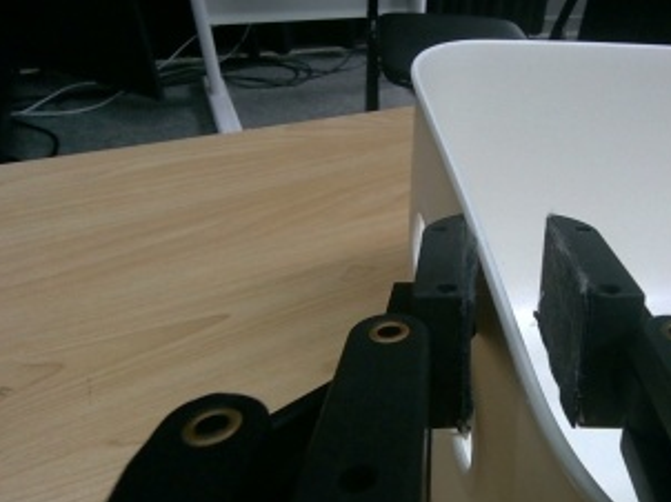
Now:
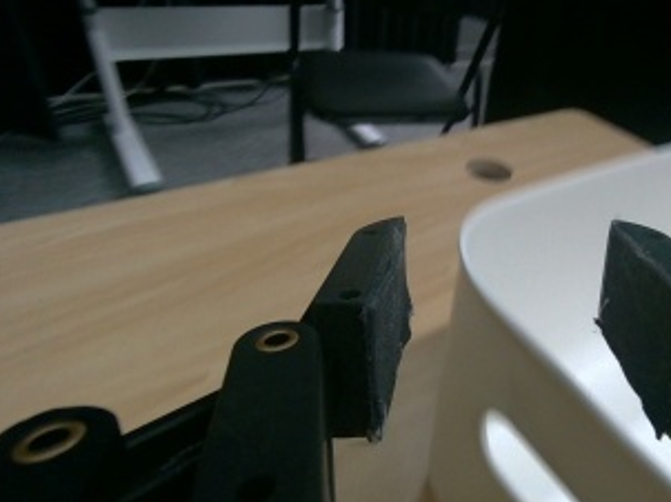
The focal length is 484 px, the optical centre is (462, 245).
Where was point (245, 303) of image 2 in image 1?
[280, 246]
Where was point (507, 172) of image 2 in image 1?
hidden
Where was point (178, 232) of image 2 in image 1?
[227, 172]
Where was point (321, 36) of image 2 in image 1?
[405, 1]
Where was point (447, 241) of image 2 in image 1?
hidden
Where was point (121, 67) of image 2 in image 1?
[216, 32]
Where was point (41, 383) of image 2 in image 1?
[77, 305]
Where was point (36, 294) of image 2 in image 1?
[88, 222]
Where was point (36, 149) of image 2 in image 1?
[144, 108]
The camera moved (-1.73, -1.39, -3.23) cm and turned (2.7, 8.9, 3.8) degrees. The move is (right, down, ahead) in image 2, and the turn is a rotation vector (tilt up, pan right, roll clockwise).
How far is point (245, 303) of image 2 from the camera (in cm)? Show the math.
In image 1: (280, 246)
Lens distortion: small
Corrected for the turn = (280, 246) rotated by (-2.7, -8.9, -3.8) degrees = (189, 285)
Disparity in x = 189 - 245 = -56 px
Pixels from centre = 189 - 462 = -273 px
Depth = (focal length · move right - pixels from centre · move ahead) / disparity = (484 · (-1.73) - (-273) · (-3.23)) / (-56) = (-837.32 - 881.79) / (-56) = -1719.11 / (-56) = 30.7 cm
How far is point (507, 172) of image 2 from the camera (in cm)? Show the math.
In image 1: hidden, so can't triangulate
Depth ≈ 51.0 cm
